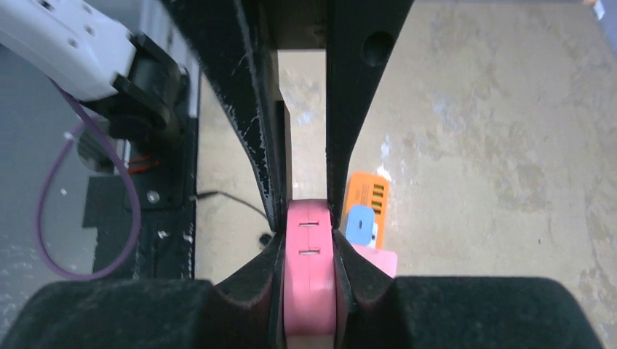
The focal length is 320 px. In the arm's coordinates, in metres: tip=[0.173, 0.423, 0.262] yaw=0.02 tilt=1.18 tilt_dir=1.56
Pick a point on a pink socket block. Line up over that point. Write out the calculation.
Pink socket block: pixel (309, 292)
Spot straight below the gripper: (310, 234)
Error right in the image ~ -0.004 m
Error up in the image ~ -0.026 m
Image right, in the arm's axes = (cos(yaw), sin(yaw)) = (cos(0.02), sin(0.02)) = (1.000, 0.020)
Image up, in the arm's axes = (-sin(yaw), cos(yaw)) = (-0.020, 1.000)
Move = error right * image right + error up * image up = -0.004 * (1.000, 0.020) + (-0.026) * (-0.020, 1.000) = (-0.003, -0.026) m
Target = tip + move = (0.173, 0.423) + (-0.003, -0.026) = (0.170, 0.397) m
Length of the move = sqrt((-0.003)**2 + (-0.026)**2) = 0.026 m
Lined up already (within 0.02 m)? 0.026 >= 0.02, so no
